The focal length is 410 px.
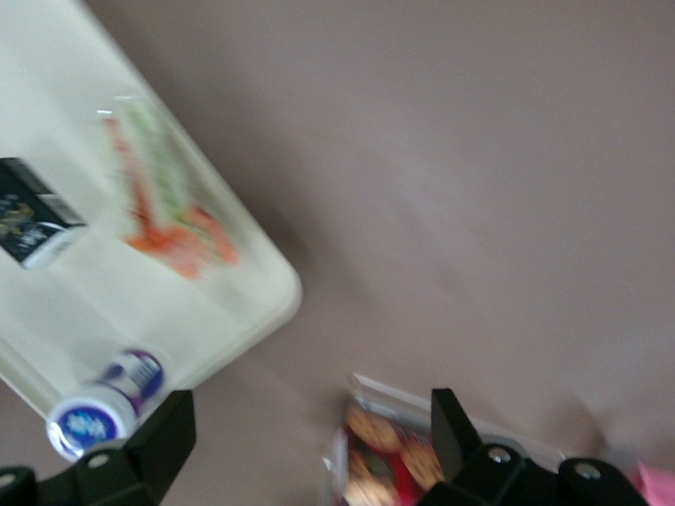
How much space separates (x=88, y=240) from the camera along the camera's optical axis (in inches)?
13.34

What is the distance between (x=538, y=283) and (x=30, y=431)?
0.49 meters

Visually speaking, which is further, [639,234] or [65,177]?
[639,234]

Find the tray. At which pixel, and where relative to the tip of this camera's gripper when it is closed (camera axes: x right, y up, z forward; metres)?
(211,306), offset (-0.105, 0.007, 0.201)

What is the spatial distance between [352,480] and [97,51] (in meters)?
0.37

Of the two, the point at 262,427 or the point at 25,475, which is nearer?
the point at 25,475

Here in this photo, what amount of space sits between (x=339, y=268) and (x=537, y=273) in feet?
0.59

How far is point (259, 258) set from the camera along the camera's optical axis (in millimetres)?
349

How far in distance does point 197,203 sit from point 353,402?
0.749 ft

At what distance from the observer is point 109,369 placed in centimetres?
34.8

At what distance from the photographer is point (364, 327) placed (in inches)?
14.52

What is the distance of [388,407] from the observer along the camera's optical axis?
1.258 feet

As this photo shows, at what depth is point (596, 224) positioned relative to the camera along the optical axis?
35.9 cm

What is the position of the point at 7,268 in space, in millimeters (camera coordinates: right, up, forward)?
(-283, -12, 341)

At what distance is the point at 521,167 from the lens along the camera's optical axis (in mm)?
346

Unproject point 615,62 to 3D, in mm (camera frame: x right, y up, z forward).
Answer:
(225, 157, 331)

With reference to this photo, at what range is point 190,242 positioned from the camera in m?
0.34

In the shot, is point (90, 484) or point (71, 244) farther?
point (71, 244)
